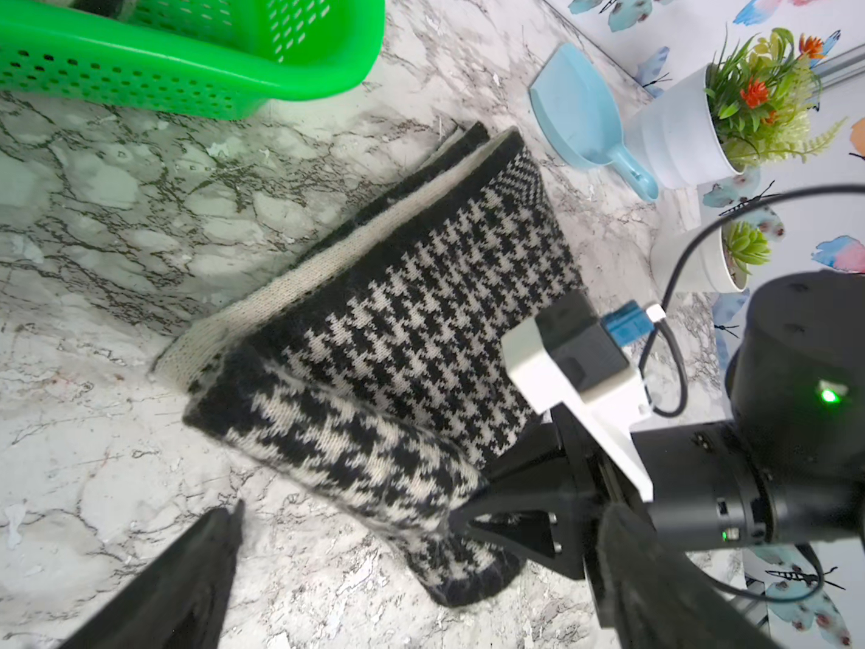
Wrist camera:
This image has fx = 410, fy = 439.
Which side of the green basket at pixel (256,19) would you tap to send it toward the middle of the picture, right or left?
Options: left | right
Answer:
left
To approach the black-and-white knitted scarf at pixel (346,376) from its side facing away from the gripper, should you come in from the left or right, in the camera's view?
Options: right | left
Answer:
left
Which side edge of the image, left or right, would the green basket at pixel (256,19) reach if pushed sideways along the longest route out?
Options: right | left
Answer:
right
